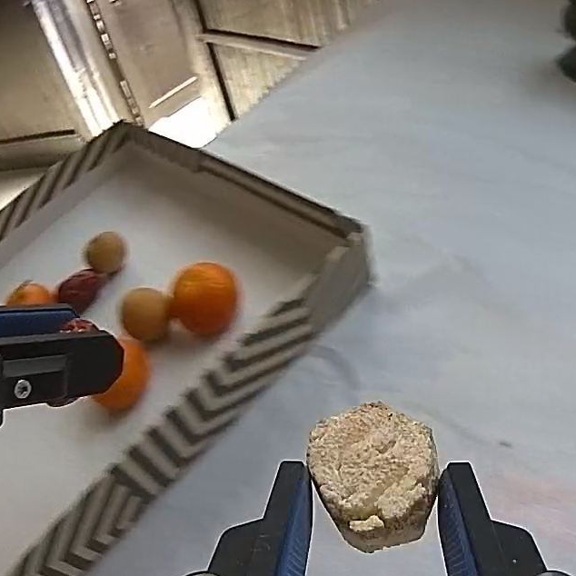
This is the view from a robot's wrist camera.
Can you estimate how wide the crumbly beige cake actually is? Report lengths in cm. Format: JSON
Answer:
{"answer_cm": 2.6}
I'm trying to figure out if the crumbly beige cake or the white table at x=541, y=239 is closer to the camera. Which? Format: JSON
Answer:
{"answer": "crumbly beige cake"}
